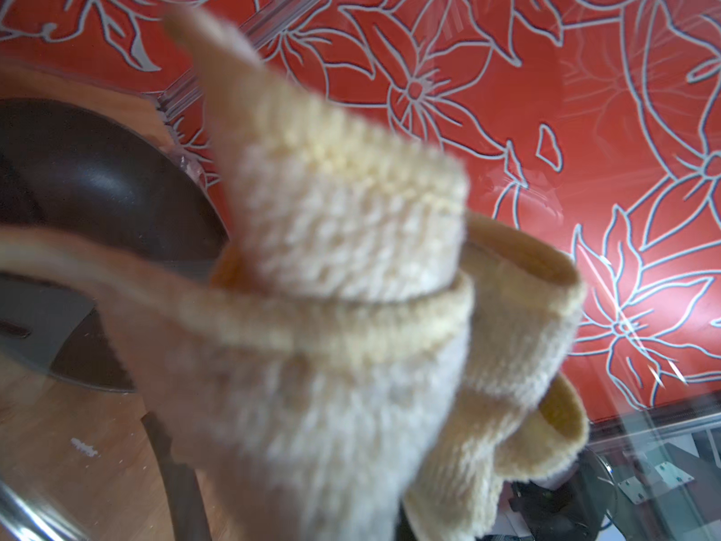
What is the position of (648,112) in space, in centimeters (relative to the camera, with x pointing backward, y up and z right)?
(-52.2, 24.5, 47.3)

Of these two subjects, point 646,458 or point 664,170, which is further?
point 646,458

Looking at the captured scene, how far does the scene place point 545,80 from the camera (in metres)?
0.531

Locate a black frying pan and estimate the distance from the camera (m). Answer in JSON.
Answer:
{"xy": [68, 188], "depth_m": 0.325}

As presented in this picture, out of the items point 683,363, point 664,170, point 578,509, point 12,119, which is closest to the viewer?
point 12,119

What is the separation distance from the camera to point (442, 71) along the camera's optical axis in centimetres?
55.1

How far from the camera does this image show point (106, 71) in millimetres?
474

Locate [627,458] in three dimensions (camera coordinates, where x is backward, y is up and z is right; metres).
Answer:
(-0.668, -0.362, 0.547)

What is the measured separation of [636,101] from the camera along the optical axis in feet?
1.707

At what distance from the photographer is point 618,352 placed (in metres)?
0.644

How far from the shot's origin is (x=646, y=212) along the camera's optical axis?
564 mm

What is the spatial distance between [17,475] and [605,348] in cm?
87.7

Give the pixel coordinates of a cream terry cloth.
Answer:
(326,304)

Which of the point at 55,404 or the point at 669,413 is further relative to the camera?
the point at 669,413

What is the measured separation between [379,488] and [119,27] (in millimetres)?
640

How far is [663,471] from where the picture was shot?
0.647 meters

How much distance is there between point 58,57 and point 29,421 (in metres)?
0.466

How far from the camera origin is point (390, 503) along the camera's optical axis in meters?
0.064

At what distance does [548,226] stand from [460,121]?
0.253m
